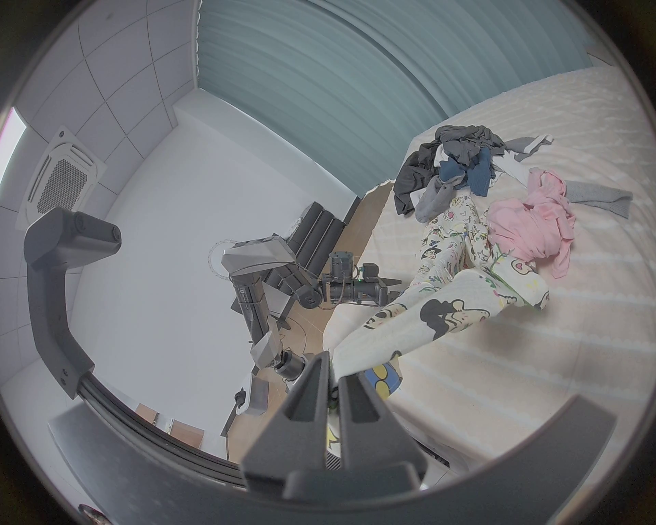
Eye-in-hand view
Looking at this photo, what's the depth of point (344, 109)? 1.33 metres.
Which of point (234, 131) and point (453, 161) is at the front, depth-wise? Point (453, 161).
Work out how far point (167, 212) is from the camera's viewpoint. 1.71 metres.
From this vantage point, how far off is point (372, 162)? 1.82 metres.
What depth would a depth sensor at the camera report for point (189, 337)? 1.81 metres.
